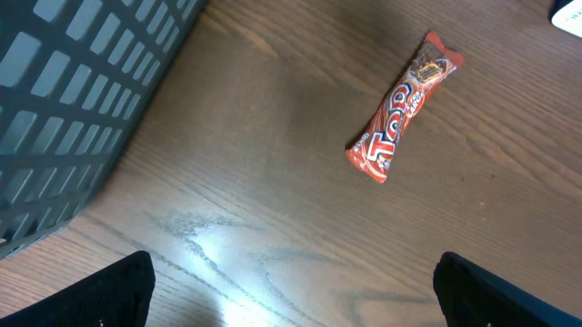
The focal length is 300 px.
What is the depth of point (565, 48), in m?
0.360
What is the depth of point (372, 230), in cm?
34.3
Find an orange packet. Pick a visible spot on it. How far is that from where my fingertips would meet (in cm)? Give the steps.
Where the fingertips would meet: at (290, 268), depth ≈ 9.5 cm
Orange packet: at (437, 62), depth ≈ 33.1 cm
Forward = object depth − fingertip depth = 33.1 − 9.5 = 23.6 cm
Right of the fingertips ≈ 16.5 cm
Down from the fingertips ≈ -14.9 cm
Distance = √(forward² + right² + down²) = √(23.6² + 16.5² + (-14.9)²) = 32.4 cm
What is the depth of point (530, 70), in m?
0.357
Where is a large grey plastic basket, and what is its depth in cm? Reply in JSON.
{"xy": [87, 49], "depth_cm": 17.6}
